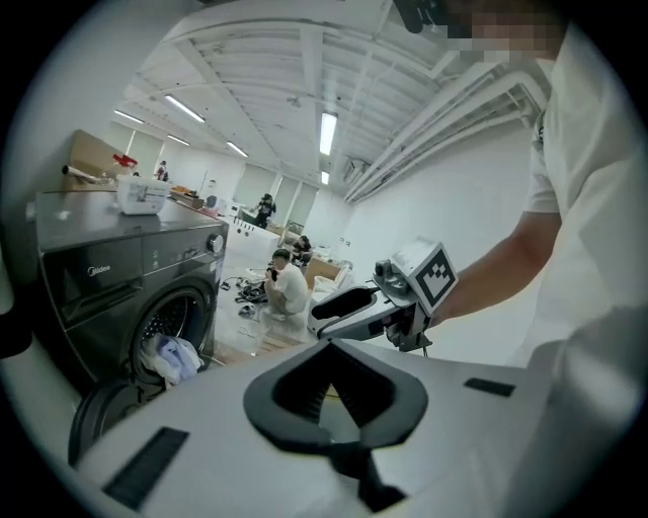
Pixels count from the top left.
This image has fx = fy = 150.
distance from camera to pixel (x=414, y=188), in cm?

171.1 cm

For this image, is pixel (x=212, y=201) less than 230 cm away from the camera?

nope

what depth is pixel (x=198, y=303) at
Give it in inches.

19.5 in

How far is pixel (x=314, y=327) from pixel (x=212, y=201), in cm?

537.7 cm

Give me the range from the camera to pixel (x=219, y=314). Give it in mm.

1419 mm

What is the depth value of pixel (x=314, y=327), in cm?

180.7 cm

